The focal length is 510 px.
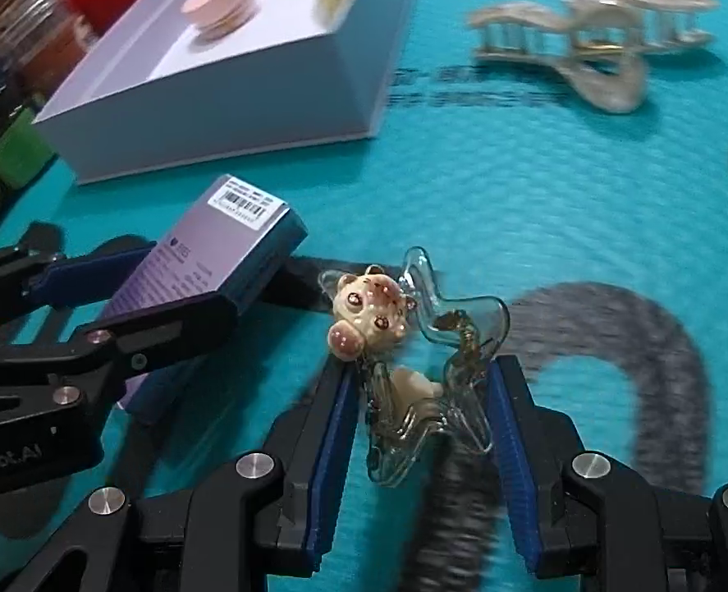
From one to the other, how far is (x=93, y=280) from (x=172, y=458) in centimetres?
7.3

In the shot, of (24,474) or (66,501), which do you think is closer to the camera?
(24,474)

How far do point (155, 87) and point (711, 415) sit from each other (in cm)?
27.0

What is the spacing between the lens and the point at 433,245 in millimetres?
185

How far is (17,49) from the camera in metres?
0.313

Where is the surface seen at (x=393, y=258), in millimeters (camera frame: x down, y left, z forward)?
(-14, -11, 188)

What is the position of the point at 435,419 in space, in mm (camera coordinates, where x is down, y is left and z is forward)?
(30, -17, 119)

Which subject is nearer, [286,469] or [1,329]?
[286,469]

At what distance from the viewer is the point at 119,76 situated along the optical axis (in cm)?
32.6

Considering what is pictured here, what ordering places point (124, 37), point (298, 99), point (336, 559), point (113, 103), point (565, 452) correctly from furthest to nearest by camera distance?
point (124, 37) → point (113, 103) → point (298, 99) → point (336, 559) → point (565, 452)

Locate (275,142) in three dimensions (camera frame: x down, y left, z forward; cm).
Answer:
(-7.5, 4.6, 24.2)

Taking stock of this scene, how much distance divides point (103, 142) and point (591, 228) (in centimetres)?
26.8

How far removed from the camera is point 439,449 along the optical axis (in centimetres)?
14.6

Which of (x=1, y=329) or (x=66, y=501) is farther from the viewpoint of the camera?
(x=1, y=329)

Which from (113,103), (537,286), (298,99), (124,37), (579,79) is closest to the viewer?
(537,286)

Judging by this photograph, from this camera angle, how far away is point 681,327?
0.137m

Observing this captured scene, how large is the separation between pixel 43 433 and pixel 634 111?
0.772ft

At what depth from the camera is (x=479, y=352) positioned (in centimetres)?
12.7

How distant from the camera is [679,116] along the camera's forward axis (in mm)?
174

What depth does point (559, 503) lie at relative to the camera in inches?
2.75

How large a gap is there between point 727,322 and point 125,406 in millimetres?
196

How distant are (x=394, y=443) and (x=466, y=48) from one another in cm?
21.2

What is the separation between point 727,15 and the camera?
0.627 feet
